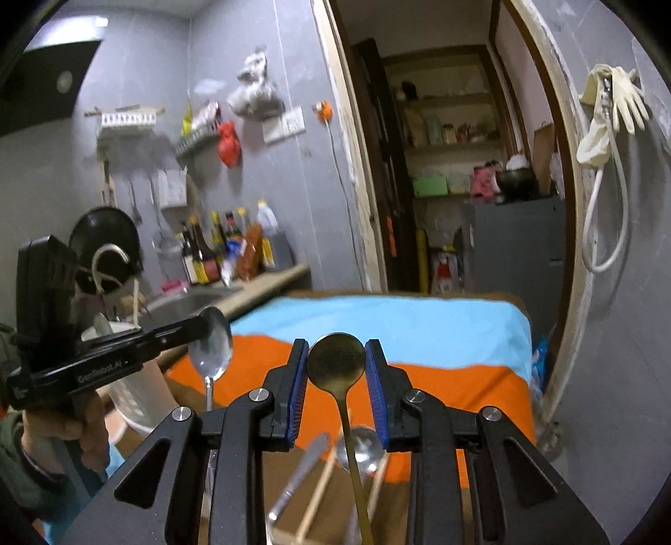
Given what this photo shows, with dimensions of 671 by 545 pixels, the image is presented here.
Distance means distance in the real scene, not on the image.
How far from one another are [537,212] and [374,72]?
1266 millimetres

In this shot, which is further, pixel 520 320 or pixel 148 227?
pixel 148 227

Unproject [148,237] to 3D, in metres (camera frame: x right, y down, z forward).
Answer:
(-0.745, -0.172, 0.838)

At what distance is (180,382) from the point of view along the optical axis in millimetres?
327

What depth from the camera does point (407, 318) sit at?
383 millimetres

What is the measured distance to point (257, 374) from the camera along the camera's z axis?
33.1 centimetres

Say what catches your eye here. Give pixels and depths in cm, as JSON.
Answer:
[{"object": "striped cloth", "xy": [420, 331], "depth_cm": 35.0}, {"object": "gold spoon", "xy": [336, 361], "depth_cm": 11.3}, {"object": "silver spoon", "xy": [211, 348], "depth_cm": 18.0}]

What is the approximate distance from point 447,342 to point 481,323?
63 mm

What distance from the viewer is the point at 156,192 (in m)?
0.850

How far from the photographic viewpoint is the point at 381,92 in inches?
50.38

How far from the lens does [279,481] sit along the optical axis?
0.170m

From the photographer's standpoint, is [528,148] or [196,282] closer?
[196,282]

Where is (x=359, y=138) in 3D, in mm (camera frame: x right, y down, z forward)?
(82, -440, 712)

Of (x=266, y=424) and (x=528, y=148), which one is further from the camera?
(x=528, y=148)

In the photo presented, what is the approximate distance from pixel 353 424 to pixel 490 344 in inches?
7.80

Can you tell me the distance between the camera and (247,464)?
0.050 m

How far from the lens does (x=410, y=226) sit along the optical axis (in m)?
1.584

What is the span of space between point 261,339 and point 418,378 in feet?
0.854
